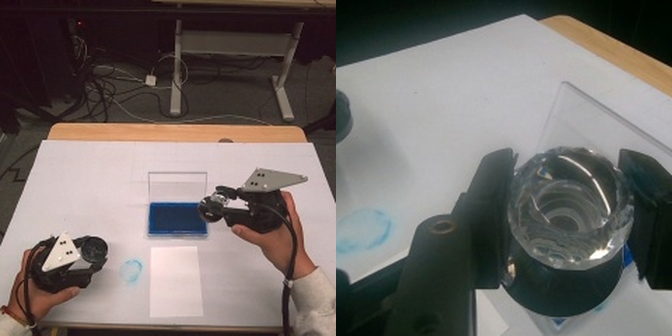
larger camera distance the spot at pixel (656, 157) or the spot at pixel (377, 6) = The spot at pixel (377, 6)
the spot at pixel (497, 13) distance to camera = 32 inches
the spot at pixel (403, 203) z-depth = 12 inches
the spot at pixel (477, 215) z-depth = 3 inches
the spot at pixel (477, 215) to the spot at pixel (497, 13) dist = 33 inches
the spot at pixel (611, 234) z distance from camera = 3 inches
